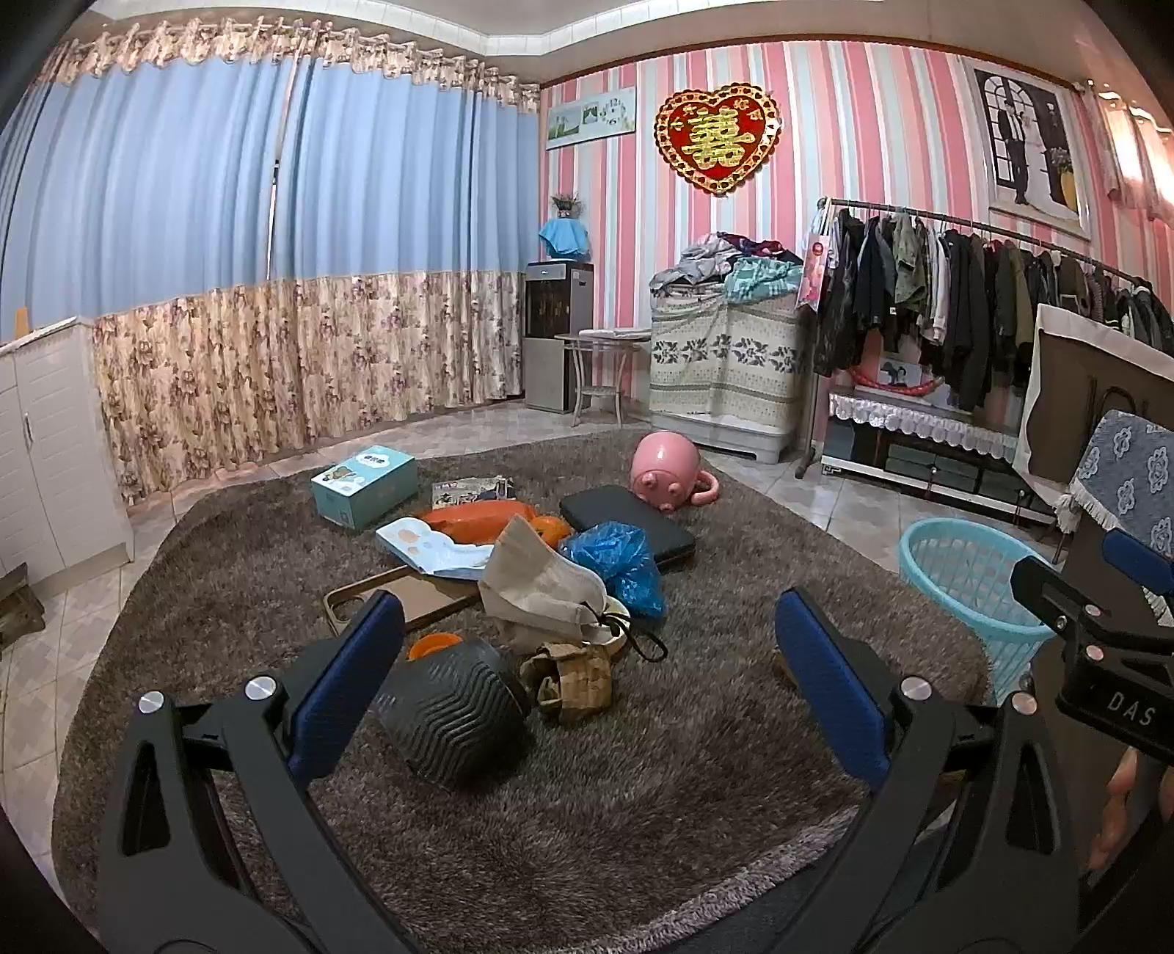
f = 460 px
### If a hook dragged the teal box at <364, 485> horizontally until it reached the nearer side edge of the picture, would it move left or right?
left

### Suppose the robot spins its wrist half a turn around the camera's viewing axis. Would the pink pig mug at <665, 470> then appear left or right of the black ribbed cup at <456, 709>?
left

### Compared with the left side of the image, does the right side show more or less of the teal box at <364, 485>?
less

